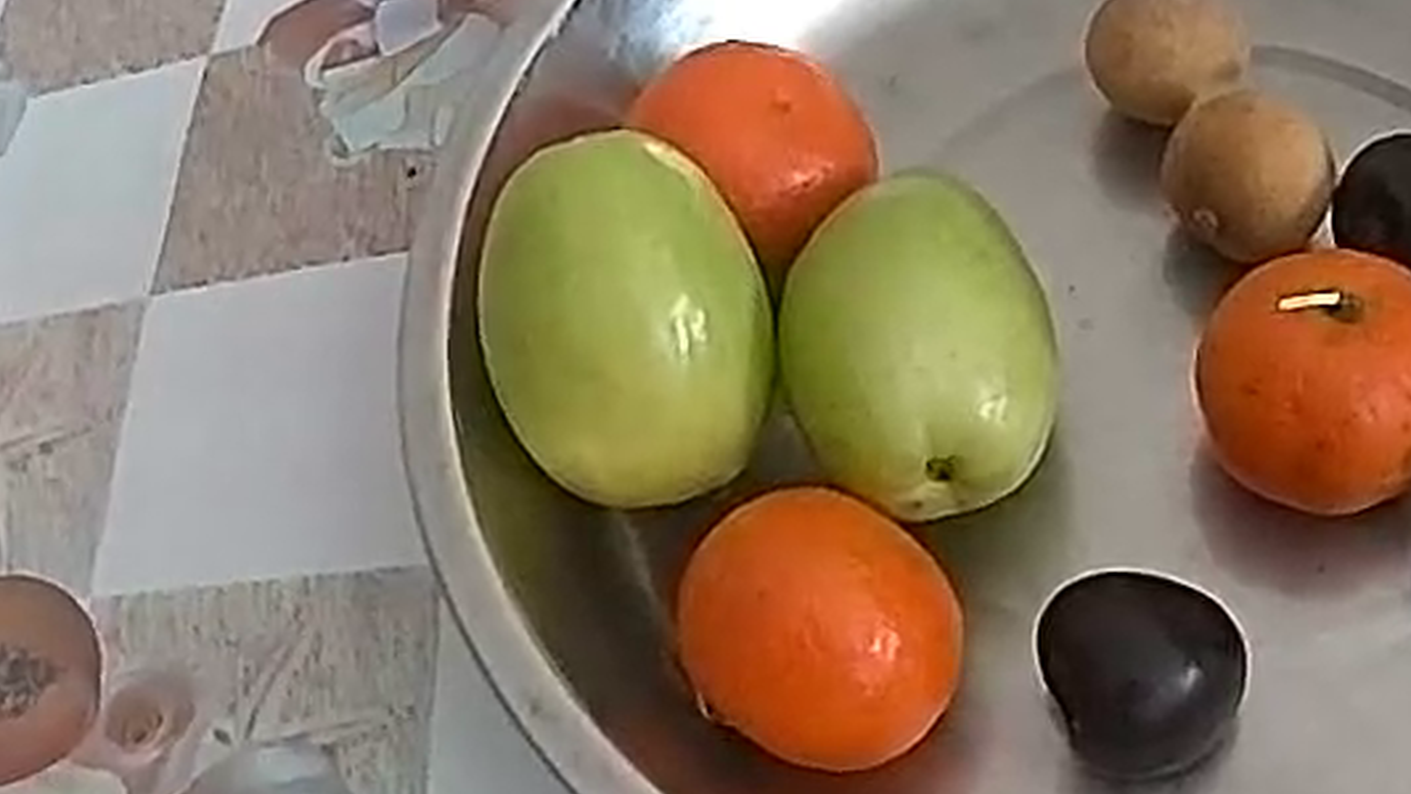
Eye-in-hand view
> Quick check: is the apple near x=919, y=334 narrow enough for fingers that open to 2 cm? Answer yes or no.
no
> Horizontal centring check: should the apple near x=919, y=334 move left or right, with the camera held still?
left
